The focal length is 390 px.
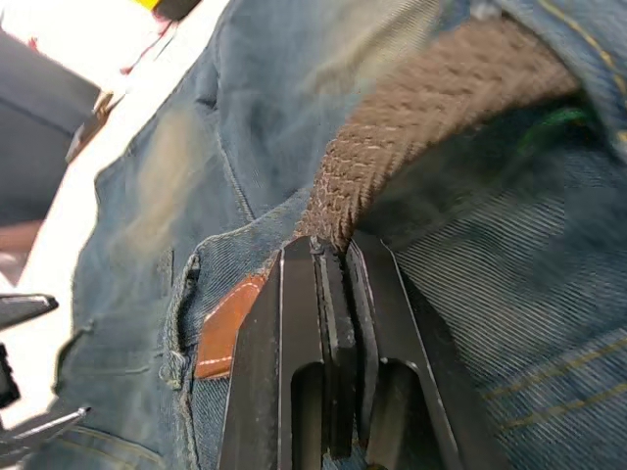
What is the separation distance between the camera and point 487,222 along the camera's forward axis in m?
0.09

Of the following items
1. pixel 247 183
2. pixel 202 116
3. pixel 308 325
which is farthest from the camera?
pixel 202 116

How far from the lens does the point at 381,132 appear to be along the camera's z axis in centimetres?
8.3

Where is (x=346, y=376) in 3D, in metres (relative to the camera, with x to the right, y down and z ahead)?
(0.006, 0.023, 0.061)

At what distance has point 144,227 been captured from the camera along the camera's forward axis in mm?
335

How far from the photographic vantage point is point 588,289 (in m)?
0.07

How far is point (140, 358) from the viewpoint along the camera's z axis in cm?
23.3

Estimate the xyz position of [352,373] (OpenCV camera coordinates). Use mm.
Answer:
(6, 23, 61)

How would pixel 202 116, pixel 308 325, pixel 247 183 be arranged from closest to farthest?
pixel 308 325 → pixel 247 183 → pixel 202 116

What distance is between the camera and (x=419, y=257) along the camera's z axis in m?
0.10

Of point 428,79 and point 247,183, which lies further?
point 247,183

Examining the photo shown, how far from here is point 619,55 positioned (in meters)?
0.07

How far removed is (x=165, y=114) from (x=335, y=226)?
419 mm

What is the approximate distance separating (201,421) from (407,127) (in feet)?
0.36

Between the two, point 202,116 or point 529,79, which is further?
point 202,116

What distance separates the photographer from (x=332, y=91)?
19.2 cm

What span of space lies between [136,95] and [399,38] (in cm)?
63.5

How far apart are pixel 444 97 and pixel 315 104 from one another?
131 millimetres

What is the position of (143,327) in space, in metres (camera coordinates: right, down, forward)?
(-0.110, 0.064, 0.252)

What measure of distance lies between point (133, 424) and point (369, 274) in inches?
7.97

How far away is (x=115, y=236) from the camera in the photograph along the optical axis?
399 millimetres

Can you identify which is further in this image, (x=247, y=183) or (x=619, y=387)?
(x=247, y=183)

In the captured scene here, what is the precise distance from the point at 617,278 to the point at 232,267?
0.389ft
